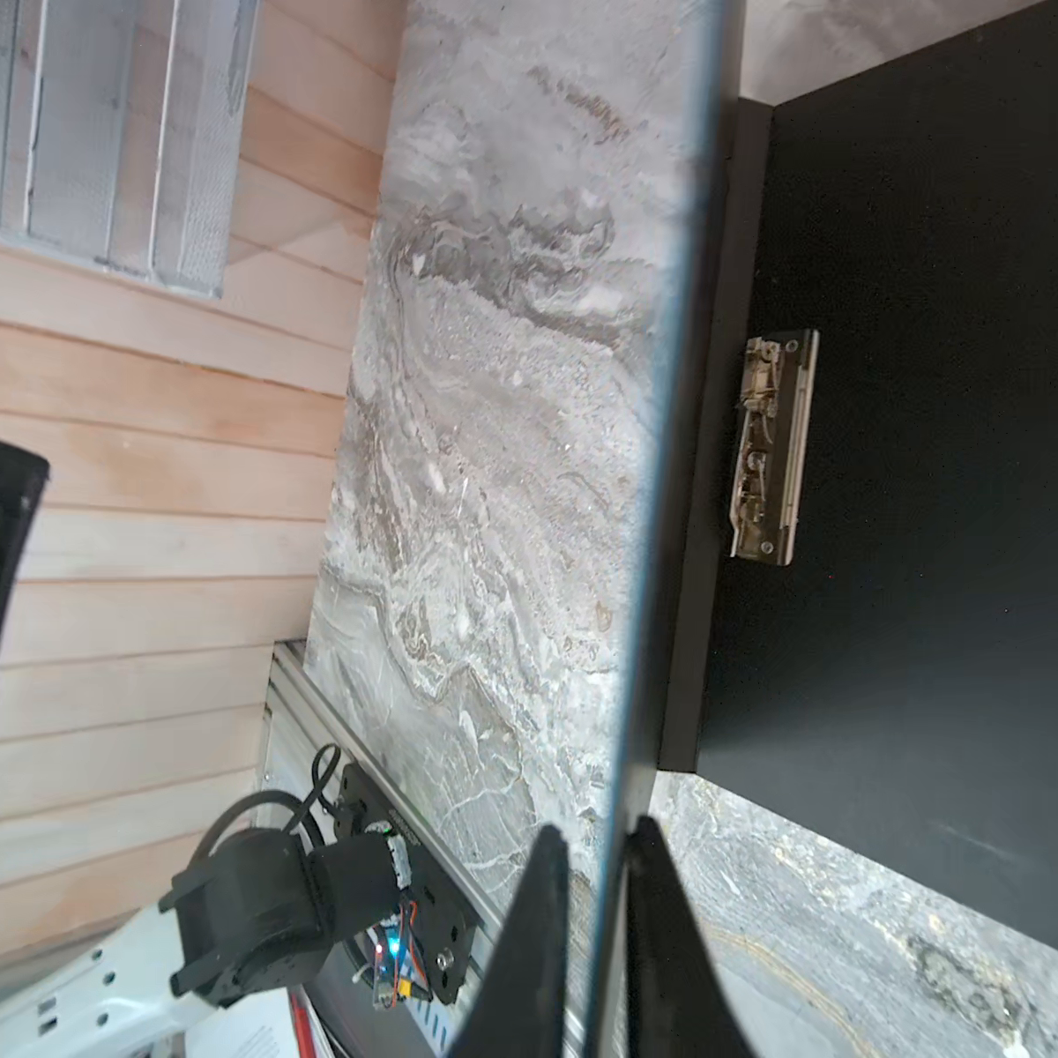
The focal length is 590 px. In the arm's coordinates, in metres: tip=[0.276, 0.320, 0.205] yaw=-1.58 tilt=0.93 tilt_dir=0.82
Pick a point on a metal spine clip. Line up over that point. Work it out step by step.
Metal spine clip: pixel (773, 448)
Going straight down, the gripper lands at: (918, 697)
Error right in the picture ≈ -0.054 m
Error up in the picture ≈ 0.100 m
Picture right, in the arm's axes = (cos(yaw), sin(yaw)) = (cos(-1.58), sin(-1.58)) = (-0.009, -1.000)
Picture up, in the arm's axes = (-sin(yaw), cos(yaw)) = (1.000, -0.009)
Move = error right × picture right + error up × picture up = -0.054 × (-0.009, -1.000) + 0.100 × (1.000, -0.009) = (0.100, 0.053) m
Target = tip + move = (0.276, 0.320) + (0.100, 0.053) = (0.376, 0.373) m
Distance to move = √(0.100² + 0.053²) = 0.113 m
Lined up before moving (within 0.02 m)? 0.113 ≥ 0.02, so no
